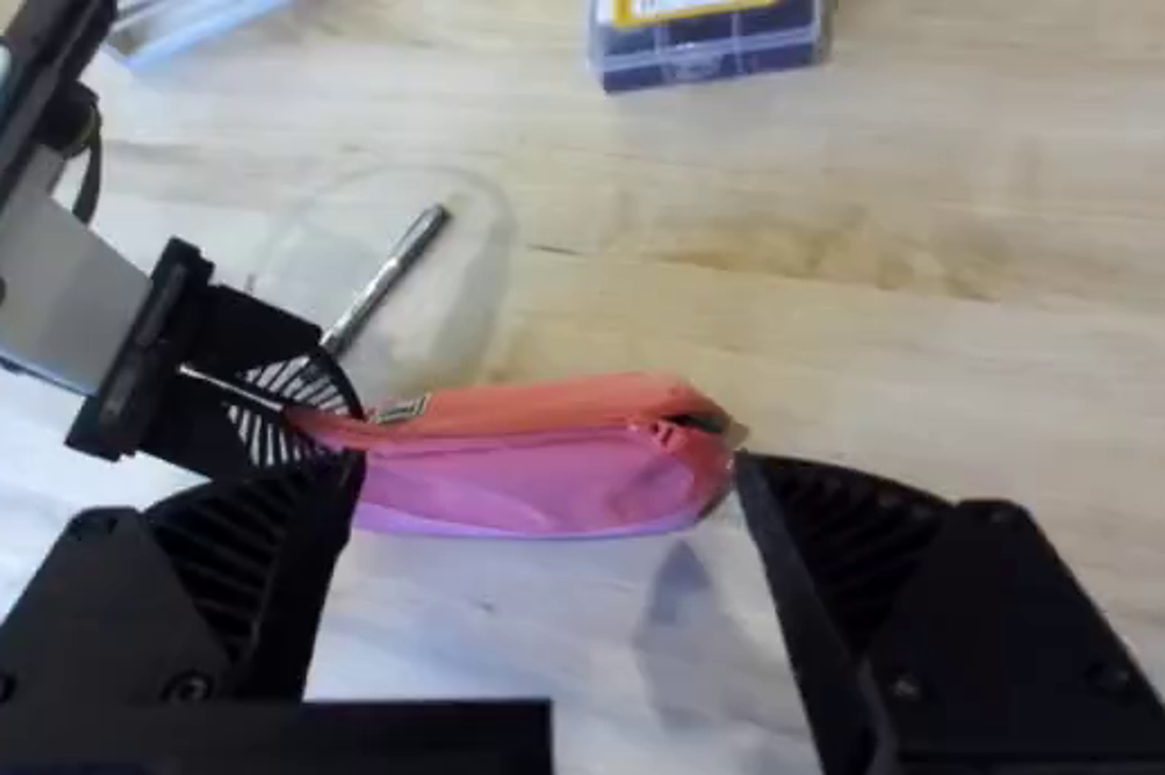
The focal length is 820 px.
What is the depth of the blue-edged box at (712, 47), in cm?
46.3
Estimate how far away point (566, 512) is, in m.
0.39
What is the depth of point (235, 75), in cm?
62.6
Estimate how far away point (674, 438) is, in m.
0.35
